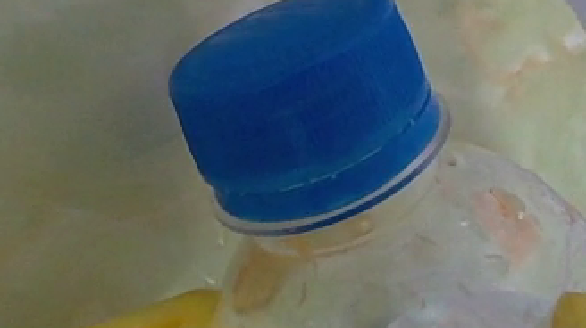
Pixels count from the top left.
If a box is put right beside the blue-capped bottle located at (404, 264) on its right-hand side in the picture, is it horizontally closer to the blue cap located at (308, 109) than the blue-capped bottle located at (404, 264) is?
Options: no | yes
no
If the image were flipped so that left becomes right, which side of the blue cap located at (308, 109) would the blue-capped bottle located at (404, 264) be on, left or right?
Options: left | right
left
